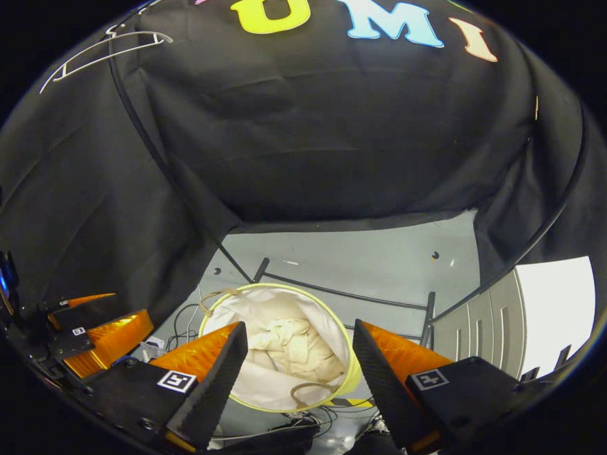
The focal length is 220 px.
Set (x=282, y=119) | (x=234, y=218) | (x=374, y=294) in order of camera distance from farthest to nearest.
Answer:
(x=234, y=218), (x=374, y=294), (x=282, y=119)

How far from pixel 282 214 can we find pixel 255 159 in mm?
441

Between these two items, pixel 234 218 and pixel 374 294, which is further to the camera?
pixel 234 218

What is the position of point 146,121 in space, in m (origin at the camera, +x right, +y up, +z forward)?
(-0.721, 0.570, 0.696)

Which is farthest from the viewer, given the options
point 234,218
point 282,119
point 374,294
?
point 234,218

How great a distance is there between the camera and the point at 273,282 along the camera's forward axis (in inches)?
43.64

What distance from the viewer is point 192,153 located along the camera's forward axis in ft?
3.051

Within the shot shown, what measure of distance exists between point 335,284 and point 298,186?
1.949 feet

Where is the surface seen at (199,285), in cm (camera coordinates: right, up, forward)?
(-60.2, -37.9, 111.0)

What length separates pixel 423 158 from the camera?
2.781ft

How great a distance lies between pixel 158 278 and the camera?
0.883m

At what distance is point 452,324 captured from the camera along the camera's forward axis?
1.854 feet

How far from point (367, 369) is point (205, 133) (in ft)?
3.474

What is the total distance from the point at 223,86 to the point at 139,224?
77.6cm

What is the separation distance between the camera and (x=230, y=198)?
1205 mm

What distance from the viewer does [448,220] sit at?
1.172m

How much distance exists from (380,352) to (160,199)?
110.2 cm

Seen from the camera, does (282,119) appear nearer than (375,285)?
Yes

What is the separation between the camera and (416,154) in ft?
2.757

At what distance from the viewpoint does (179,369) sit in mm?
68

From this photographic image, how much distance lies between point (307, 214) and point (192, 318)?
0.928 metres

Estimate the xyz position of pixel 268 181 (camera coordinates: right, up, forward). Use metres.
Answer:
(-0.177, 0.267, 1.073)
